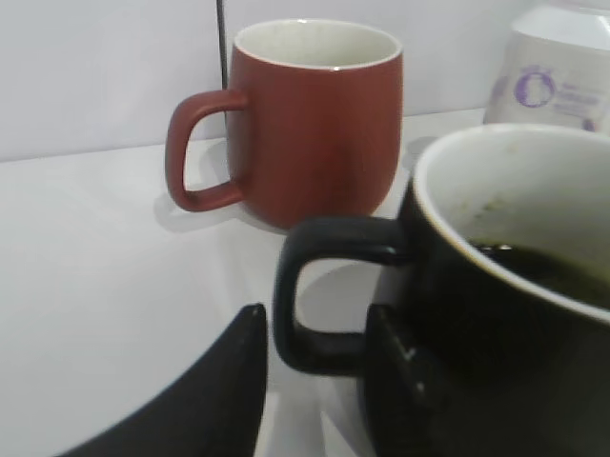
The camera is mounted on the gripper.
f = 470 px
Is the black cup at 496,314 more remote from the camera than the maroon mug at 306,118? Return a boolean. false
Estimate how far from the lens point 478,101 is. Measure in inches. about 14.9 inches
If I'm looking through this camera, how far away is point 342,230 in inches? about 4.6 inches
